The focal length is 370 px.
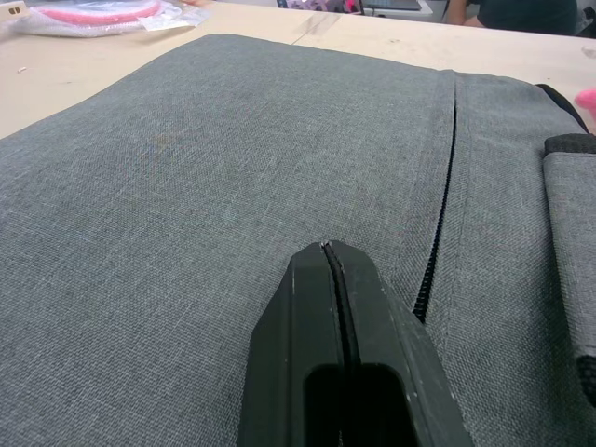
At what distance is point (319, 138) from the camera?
0.14 metres

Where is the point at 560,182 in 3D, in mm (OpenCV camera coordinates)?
(88, -13, 120)

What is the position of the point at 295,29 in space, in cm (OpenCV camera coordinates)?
(0.0, -23.4, 44.4)

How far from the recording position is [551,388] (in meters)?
0.08

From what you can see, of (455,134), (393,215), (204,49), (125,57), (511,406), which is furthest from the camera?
(125,57)

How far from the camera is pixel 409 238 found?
105mm

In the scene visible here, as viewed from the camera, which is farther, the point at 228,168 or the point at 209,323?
the point at 228,168

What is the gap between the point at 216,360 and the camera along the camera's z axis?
0.277 ft

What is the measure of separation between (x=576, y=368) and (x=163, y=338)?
3.51 inches

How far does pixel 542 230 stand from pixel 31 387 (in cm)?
14.0

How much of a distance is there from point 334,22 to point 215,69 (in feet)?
1.13

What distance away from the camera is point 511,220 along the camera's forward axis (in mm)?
113

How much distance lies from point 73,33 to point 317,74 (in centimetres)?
32.3

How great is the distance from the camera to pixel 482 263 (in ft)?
0.33

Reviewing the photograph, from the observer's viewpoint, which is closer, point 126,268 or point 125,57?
point 126,268

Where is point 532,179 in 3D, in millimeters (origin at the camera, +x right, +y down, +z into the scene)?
(87, -16, 133)

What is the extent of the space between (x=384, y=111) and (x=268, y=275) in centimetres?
10.5

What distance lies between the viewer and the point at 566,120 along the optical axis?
179mm

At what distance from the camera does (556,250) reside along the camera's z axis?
0.10 m

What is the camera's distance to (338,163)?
0.432 ft

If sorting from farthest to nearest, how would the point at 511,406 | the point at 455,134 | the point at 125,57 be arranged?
the point at 125,57
the point at 455,134
the point at 511,406
